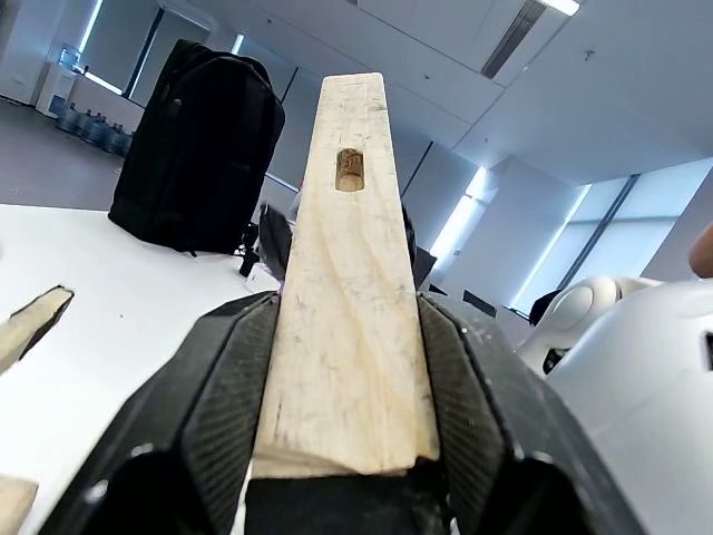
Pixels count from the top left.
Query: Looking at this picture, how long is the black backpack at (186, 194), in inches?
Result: 15.8
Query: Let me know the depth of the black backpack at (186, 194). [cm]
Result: 69.2
